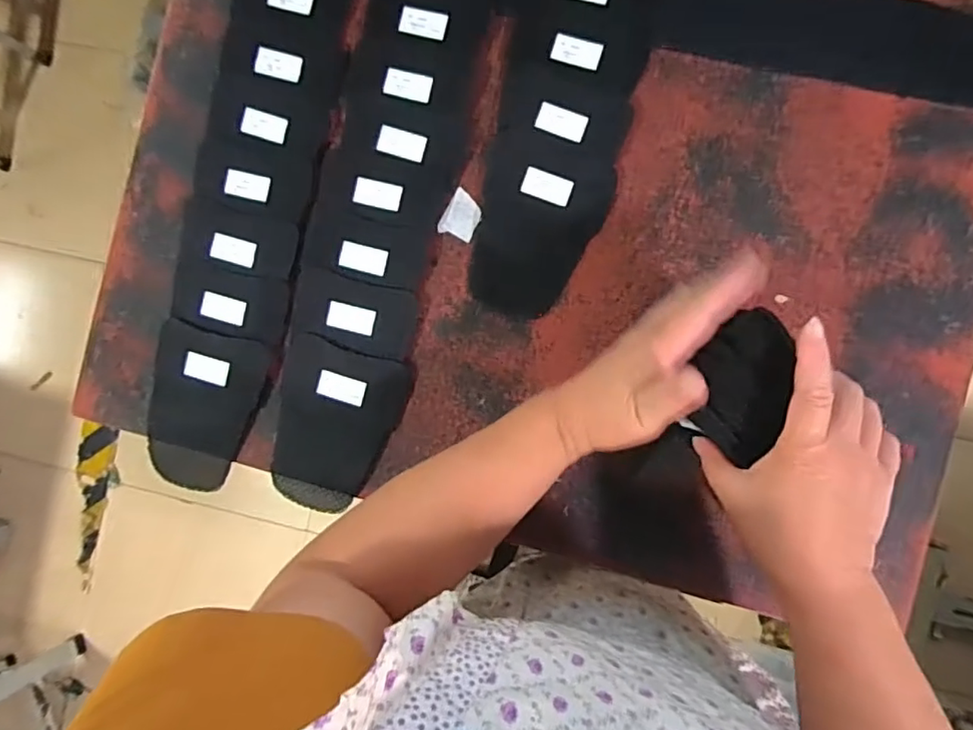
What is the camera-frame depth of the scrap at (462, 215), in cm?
49.7
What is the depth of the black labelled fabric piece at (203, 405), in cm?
50.8
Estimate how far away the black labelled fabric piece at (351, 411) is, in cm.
49.8
